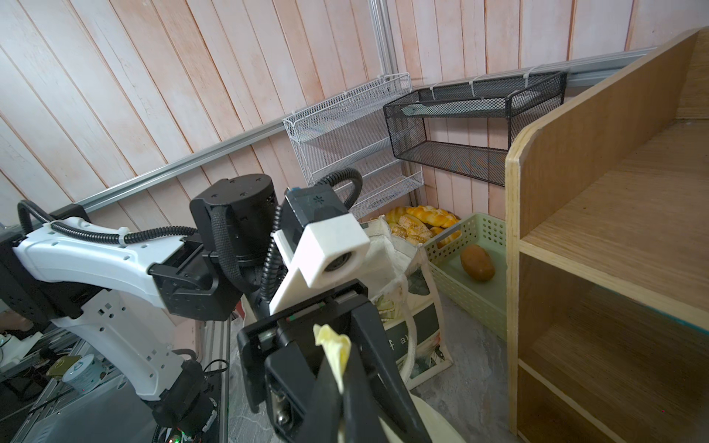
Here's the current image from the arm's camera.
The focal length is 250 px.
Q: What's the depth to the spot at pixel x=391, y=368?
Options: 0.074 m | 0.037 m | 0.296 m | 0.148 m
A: 0.148 m
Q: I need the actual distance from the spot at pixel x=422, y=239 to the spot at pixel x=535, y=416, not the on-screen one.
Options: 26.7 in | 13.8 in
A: 13.8 in
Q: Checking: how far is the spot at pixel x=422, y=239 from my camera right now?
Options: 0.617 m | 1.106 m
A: 0.617 m
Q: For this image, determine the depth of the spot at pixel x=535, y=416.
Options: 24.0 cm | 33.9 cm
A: 33.9 cm
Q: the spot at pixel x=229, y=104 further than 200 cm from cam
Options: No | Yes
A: No
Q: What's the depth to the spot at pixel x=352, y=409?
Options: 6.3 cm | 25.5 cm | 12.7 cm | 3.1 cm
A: 6.3 cm
